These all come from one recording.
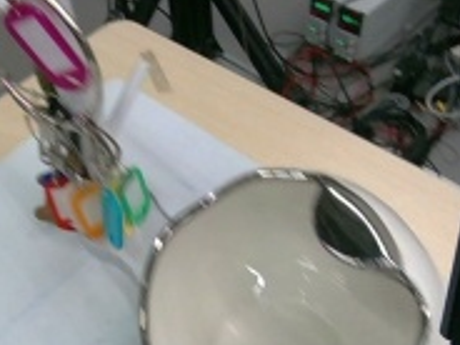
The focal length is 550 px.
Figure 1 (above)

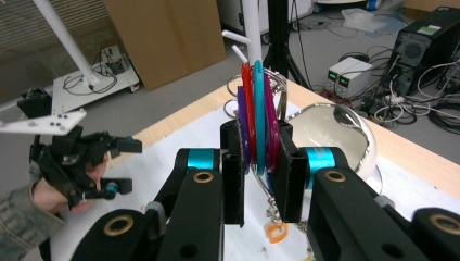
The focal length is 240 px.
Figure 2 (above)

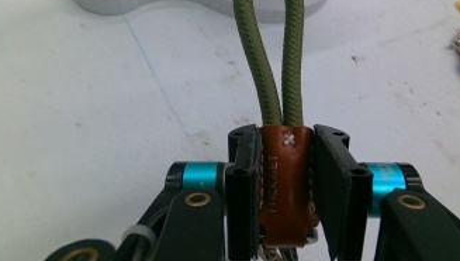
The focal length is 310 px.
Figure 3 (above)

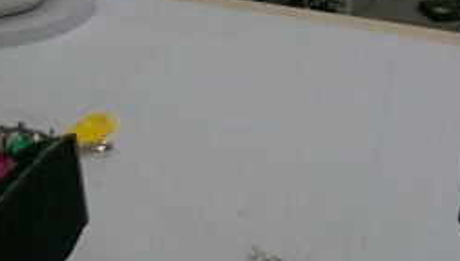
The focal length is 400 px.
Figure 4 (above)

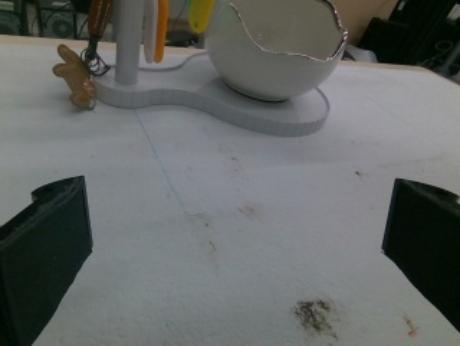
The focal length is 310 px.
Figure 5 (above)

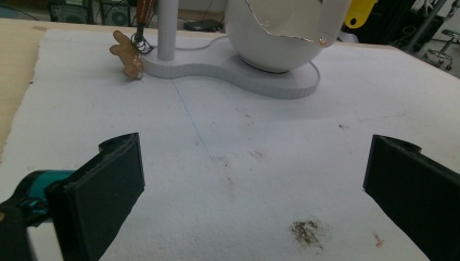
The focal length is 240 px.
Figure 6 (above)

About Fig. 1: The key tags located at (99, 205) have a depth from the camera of 320mm.
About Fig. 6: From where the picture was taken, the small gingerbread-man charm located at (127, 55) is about 250mm away.
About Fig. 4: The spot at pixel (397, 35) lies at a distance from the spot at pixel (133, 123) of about 261mm.
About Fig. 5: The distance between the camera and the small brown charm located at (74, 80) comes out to 239mm.
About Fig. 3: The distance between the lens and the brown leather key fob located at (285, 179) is 95mm.
